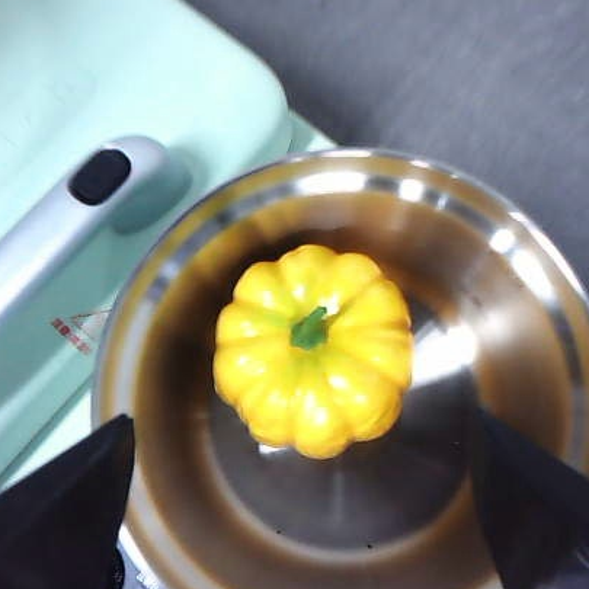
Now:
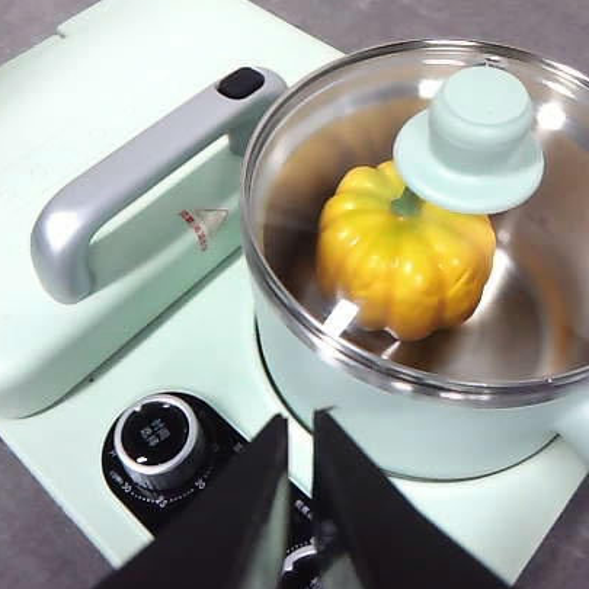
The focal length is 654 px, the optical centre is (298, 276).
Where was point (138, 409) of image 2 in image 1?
hidden
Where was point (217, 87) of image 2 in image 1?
[71, 187]
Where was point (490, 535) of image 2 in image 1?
out of view
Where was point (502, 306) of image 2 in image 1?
[428, 399]
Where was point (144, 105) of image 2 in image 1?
[4, 153]
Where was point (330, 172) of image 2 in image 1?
[223, 279]
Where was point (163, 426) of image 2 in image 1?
hidden
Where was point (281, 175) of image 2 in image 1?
[152, 321]
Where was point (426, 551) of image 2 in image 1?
on the gripper
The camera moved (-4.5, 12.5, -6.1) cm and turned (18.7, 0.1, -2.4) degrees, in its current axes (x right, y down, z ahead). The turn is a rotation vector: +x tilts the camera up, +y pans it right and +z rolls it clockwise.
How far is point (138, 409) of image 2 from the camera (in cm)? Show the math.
Same point in image 1: hidden, so can't triangulate
Depth by eye ≈ 26.2 cm
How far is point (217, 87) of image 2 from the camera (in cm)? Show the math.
Same point in image 1: (71, 187)
Lens distortion: small
Corrected for the turn = (71, 187) rotated by (-18.7, -0.1, 2.4) degrees = (68, 393)
Shift in y = 393 - 87 = 306 px
Pixels from centre = 393 - 276 = 117 px
Depth = (focal length * move down - pixels from centre * move ahead) / shift = (654 * 12.5 - 117 * (-6.1)) / 306 = (8175 - (-713.7)) / 306 = 8888.7 / 306 = 29.0 cm
